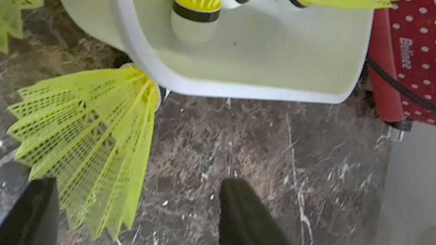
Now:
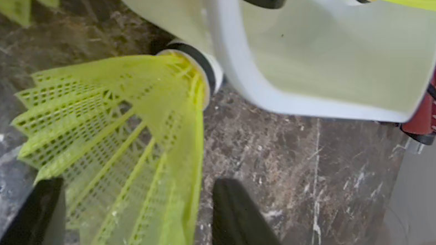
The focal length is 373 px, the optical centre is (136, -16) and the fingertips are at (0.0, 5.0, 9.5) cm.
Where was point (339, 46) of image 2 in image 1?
[284, 46]
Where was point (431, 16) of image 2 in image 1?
[356, 13]
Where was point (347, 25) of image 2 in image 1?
[292, 27]
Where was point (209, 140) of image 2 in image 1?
[179, 138]
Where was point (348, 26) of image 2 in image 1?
[293, 29]
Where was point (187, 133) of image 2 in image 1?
[143, 127]
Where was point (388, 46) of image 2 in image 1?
[325, 40]
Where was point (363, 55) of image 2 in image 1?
[307, 51]
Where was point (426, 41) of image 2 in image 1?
[356, 33]
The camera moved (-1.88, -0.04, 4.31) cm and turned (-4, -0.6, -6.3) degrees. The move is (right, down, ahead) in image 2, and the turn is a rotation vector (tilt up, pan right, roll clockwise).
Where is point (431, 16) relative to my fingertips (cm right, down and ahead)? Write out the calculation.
In image 1: (356, 13)
Lens distortion: small
Without the rotation = (356, 13) rotated by (4, 0.6, 6.3) degrees = (357, 11)
Parallax in x = 357 - 431 = -74 px
Pixels from centre = 357 - 136 = 221 px
Depth = (focal length * move right - pixels from centre * move ahead) / parallax = (373 * (-1.88) - 221 * 4.31) / (-74) = (-701.24 - 952.51) / (-74) = -1653.75 / (-74) = 22.3 cm
Right of the camera = (x - centre x) * depth / focal length = (431 - 136) * 22.3 / 373 = 17.6 cm
Down from the camera = (y - centre y) * depth / focal length = (16 - (-16)) * 22.3 / 373 = 1.9 cm
From the fingertips = (right, down, depth) - fingertips = (17.6, 1.9, 22.3) - (0.0, 5.0, 9.5) = (17.6, -3.1, 12.8) cm
If I closed now, would that point be between the fingertips? no
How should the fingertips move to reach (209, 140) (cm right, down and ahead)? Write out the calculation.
In image 1: (179, 138)
Lens distortion: small
Without the rotation = (179, 138) rotated by (4, 0.6, 6.3) degrees = (166, 112)
Parallax in x = 166 - 209 = -43 px
Pixels from centre = 166 - 136 = 30 px
Depth = (focal length * move right - pixels from centre * move ahead) / parallax = (373 * (-1.88) - 30 * 4.31) / (-43) = (-701.24 - 129.3) / (-43) = -830.54 / (-43) = 19.3 cm
Right of the camera ~ 3.8 cm
Down from the camera ~ 7.6 cm
From the fingertips = (right, down, depth) - fingertips = (3.8, 7.6, 19.3) - (0.0, 5.0, 9.5) = (3.8, 2.6, 9.8) cm
If I closed now, would that point be between the fingertips? no
